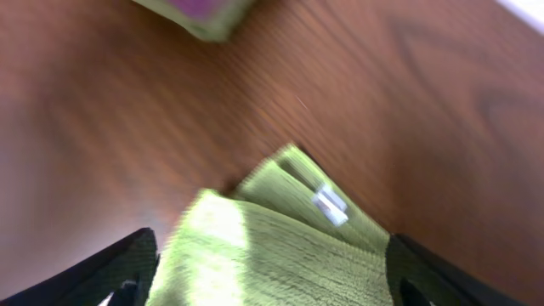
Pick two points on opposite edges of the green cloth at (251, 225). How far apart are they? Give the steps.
Physical span ≈ 12.5 cm
Endpoints: (179, 226), (377, 225)
Span in pixels = √((377 - 179)² + (226 - 225)²) = 198 px
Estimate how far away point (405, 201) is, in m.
0.190
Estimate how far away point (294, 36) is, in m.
0.214
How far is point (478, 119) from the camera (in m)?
0.213
